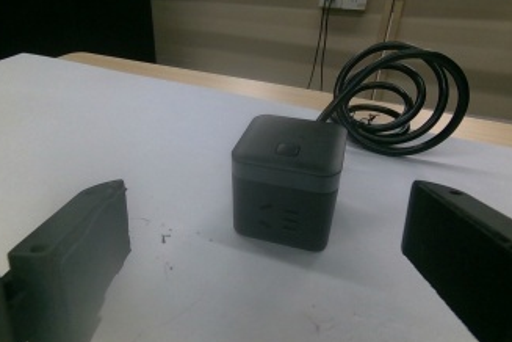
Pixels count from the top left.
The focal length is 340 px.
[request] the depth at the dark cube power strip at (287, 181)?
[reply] 0.178 m.
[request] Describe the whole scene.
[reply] A dark, cube-shaped power strip stands on a white tabletop, with its thick black cable coiled behind it. The two dark fingers of a gripper reach in from the left and right edges. Behind the table is a plain beige wall with some thin cables hanging down, and a dark area at the upper left.
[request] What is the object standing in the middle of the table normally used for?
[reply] It is used to supply mains power to devices plugged into its sockets.
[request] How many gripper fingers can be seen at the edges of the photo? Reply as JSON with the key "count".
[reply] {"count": 2}
